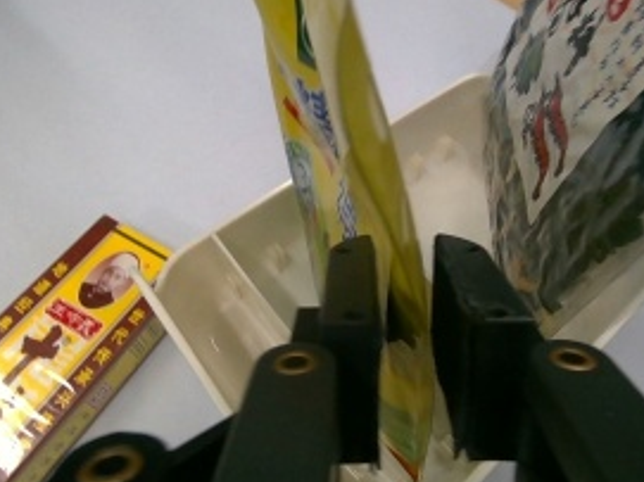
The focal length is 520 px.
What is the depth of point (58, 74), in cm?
34.6
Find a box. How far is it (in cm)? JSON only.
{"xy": [5, 407], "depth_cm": 21.0}
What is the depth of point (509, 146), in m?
0.220
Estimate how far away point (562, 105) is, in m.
0.179
